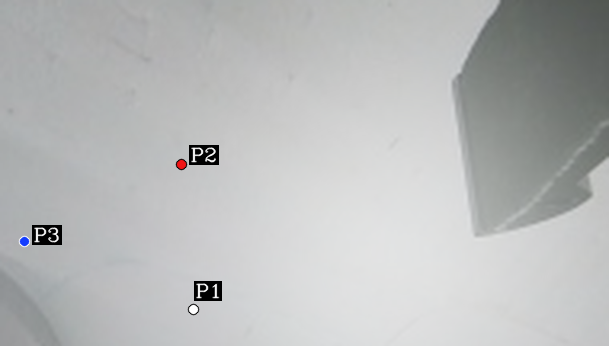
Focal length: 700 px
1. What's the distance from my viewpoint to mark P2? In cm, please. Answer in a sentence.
The distance from the camera to mark P2 comes out to 22 cm.
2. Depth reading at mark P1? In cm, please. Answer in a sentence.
The estimated depth of mark P1 from the camera is 25 cm.
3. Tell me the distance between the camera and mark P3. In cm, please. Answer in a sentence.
The depth at mark P3 is 22 cm.
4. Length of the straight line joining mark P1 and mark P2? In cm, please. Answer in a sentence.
The distance from mark P1 to mark P2 is 6 cm.
